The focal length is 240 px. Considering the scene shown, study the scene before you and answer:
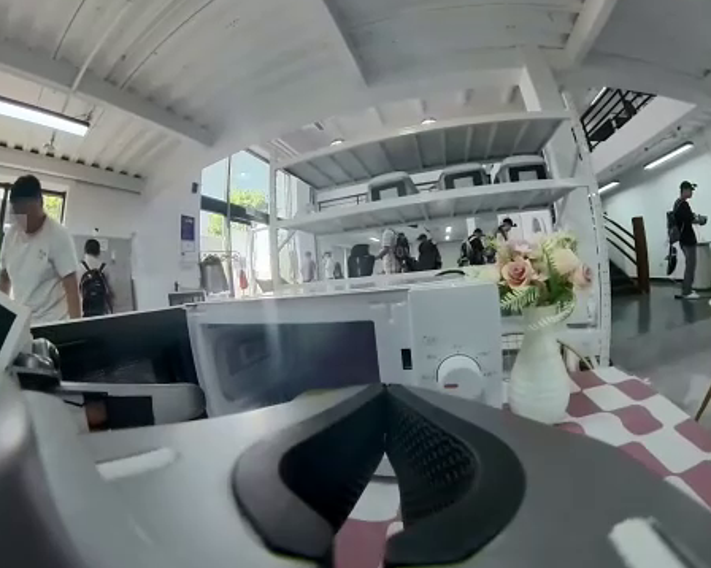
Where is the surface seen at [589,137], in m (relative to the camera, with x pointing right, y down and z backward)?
(4.453, -2.882, -2.841)

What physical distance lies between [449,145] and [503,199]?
509mm

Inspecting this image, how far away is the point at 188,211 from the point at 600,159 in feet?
24.044

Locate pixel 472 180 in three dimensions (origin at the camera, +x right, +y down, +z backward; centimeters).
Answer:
(68.0, -62.1, -123.8)

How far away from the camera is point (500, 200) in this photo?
121.5cm

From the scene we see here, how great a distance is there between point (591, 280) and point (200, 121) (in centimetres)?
335.3

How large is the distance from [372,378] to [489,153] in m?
1.806

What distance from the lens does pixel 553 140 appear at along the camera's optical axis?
44.90 inches

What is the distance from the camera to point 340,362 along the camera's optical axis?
11.04 inches

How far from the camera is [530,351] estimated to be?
292 mm

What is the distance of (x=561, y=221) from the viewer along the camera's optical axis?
1286 mm

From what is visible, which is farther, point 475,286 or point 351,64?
point 351,64

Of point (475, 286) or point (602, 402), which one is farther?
point (602, 402)

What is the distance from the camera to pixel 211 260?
4.261m

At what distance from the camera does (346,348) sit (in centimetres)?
27.4

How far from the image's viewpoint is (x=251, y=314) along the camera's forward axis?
0.295m

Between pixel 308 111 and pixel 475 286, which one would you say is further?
pixel 308 111

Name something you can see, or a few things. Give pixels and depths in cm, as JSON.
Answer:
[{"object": "vase", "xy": [540, 370], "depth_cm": 28.0}, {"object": "control panel", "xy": [451, 338], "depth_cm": 18.9}]
